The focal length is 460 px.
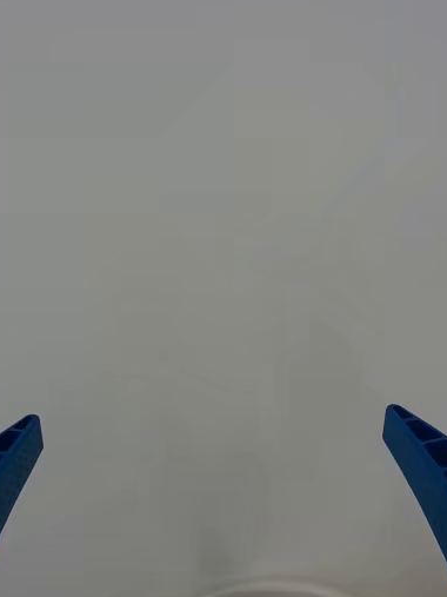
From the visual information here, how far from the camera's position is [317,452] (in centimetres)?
27.3

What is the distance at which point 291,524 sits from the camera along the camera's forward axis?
0.274 m

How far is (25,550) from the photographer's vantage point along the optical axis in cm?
28.2

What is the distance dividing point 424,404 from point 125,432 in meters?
0.177

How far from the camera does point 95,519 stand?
0.279 m

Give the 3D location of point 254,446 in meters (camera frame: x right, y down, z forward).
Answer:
(0.018, 0.087, 0.274)

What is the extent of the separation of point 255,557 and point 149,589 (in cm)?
6.9

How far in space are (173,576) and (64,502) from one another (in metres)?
0.080

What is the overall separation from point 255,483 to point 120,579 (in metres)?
0.104

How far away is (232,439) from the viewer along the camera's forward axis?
0.274 m

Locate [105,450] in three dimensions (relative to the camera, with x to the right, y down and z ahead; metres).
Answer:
(-0.071, 0.091, 0.277)

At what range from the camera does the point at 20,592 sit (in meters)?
0.287

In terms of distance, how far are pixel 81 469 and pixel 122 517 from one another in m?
0.038

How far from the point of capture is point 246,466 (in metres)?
0.274

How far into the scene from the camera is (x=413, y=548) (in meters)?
0.274

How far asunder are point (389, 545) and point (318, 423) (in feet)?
0.276

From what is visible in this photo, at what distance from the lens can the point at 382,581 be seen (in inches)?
10.94

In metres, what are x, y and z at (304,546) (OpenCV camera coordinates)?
(0.048, 0.147, 0.275)
